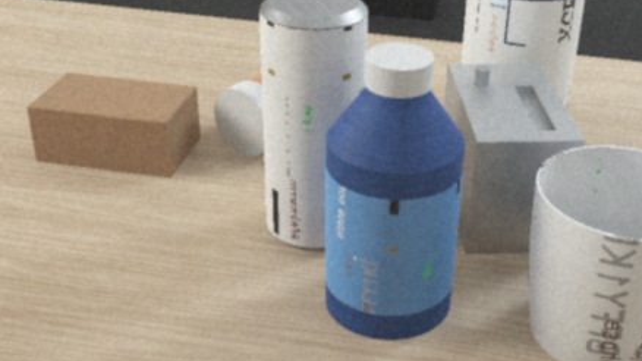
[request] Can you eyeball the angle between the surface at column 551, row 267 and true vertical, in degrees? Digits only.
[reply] 3
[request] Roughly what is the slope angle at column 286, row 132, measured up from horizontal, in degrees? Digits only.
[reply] 90
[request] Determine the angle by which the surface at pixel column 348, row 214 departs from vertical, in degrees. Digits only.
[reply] 0
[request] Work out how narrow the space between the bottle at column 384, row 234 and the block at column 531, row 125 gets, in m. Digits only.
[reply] 0.03
